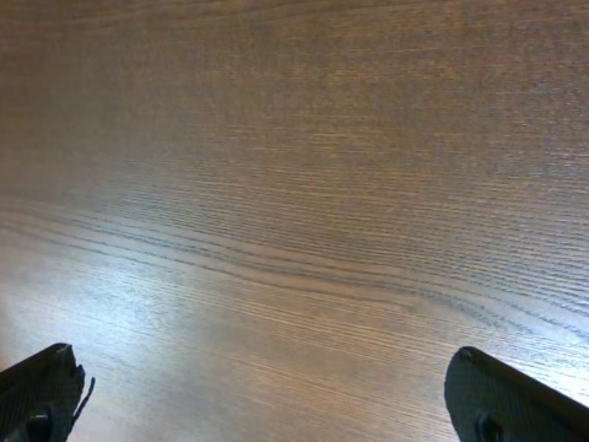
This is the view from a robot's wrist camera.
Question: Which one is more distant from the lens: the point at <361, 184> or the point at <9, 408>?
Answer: point at <361, 184>

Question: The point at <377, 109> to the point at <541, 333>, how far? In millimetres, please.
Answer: 154

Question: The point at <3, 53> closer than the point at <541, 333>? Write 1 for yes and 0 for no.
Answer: 0

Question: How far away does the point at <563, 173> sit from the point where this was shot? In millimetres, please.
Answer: 206

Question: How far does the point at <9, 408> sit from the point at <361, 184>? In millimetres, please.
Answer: 204

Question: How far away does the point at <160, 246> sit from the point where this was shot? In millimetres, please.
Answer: 307

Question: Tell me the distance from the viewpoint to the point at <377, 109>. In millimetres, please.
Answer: 227

